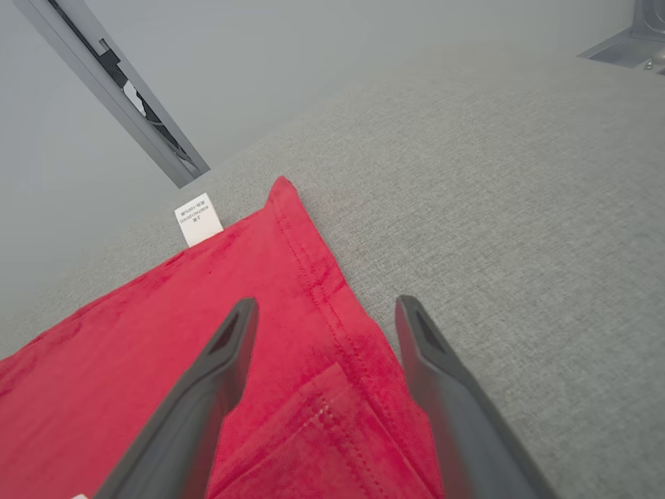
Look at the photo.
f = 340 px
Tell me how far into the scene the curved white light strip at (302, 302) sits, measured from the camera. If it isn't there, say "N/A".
N/A

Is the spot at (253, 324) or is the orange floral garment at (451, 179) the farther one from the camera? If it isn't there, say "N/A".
N/A

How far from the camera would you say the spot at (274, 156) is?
Depth: 29.8 cm.

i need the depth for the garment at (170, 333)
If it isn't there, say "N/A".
Estimated at 17.8 cm.

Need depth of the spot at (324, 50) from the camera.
It's about 59.8 cm away.

